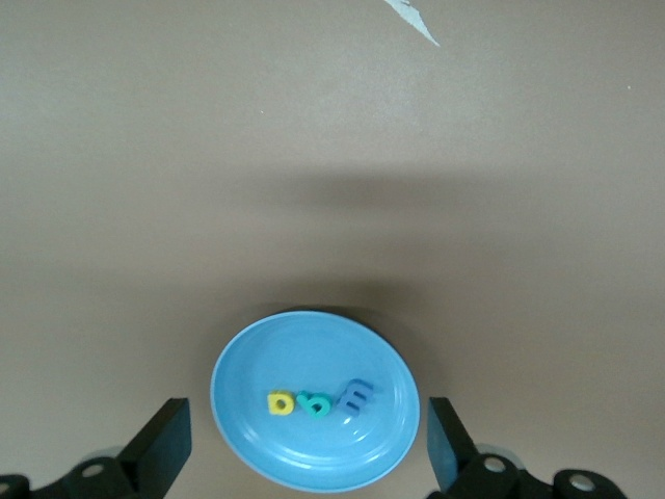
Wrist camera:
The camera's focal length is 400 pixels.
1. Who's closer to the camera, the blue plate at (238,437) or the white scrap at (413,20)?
The white scrap.
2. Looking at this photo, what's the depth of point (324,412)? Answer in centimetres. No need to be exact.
Around 39cm.
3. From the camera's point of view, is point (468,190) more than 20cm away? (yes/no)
Yes.
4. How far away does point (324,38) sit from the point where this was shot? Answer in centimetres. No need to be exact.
Around 31cm.
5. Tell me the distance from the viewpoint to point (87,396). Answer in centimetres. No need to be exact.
Around 43cm.
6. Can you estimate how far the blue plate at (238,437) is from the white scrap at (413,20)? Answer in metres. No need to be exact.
Around 0.40m.
